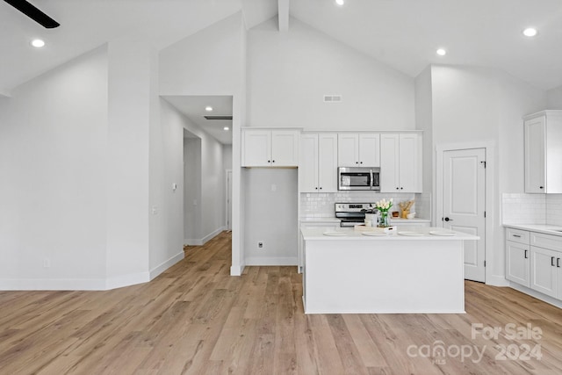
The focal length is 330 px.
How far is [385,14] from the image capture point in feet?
15.7

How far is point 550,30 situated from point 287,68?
3718 mm

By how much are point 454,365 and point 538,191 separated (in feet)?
10.2

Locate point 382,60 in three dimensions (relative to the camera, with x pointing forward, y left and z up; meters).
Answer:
(5.92, -1.81, 2.28)

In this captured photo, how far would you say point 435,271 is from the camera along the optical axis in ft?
12.1

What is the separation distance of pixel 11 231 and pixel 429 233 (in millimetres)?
5451

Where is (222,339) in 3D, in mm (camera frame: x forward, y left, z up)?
(3037, 535, -1393)

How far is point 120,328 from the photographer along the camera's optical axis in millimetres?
3281

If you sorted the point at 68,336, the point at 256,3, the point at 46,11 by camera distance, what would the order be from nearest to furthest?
the point at 68,336
the point at 46,11
the point at 256,3

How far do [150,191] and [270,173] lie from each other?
210 cm

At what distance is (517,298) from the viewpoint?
4.18 meters

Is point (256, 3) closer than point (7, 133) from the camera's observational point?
No

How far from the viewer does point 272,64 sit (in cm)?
600

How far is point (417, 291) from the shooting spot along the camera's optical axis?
368 cm

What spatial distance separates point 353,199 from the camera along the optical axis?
595cm

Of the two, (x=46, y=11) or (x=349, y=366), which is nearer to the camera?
(x=349, y=366)

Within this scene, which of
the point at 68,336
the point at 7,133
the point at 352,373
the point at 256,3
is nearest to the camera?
the point at 352,373

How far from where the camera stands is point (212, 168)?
9.20 m

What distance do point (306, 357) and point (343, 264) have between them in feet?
4.06

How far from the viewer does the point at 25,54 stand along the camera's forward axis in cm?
417

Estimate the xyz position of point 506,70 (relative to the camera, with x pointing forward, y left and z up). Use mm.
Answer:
(4758, -3235, 1677)

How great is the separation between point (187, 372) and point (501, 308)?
11.5 ft

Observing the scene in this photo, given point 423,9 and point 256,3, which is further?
point 256,3
